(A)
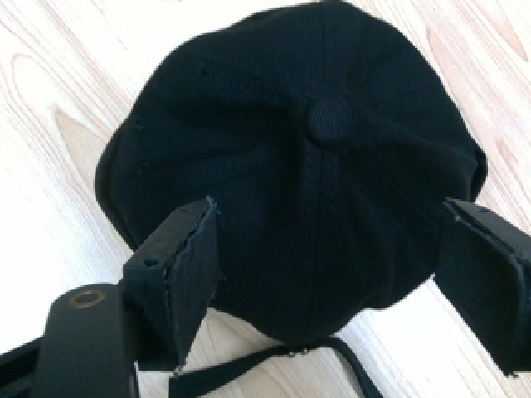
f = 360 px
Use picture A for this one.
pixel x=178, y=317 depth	7 cm
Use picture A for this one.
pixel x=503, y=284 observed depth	7 cm
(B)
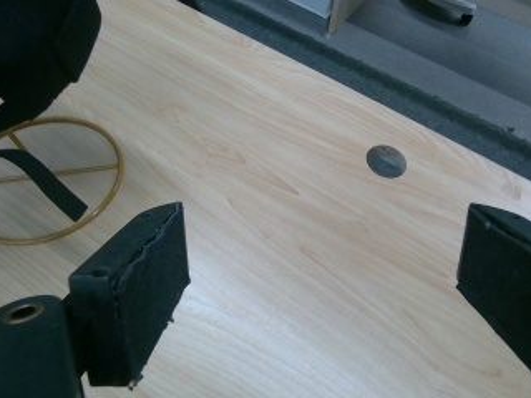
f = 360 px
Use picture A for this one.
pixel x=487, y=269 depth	7 cm
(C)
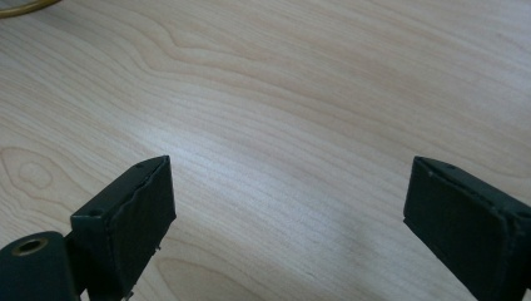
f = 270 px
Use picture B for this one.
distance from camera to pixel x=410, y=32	159 cm
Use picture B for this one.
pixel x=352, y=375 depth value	31 cm
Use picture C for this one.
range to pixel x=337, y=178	15 cm
